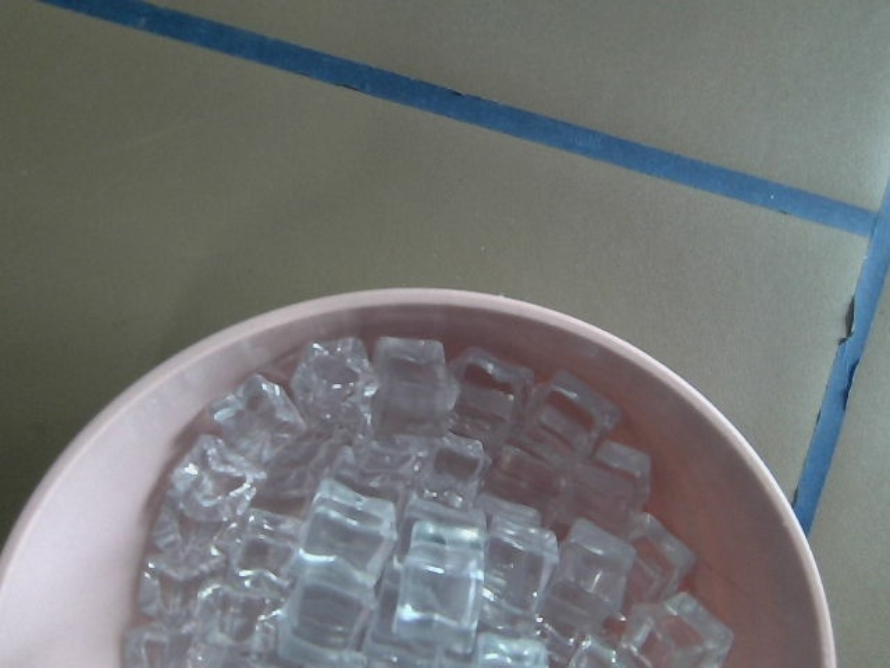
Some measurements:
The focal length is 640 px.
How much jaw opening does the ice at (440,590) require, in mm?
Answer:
about 23 mm
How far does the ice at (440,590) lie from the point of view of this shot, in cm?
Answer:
about 18.6 cm
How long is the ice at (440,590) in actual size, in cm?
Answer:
about 3.3 cm
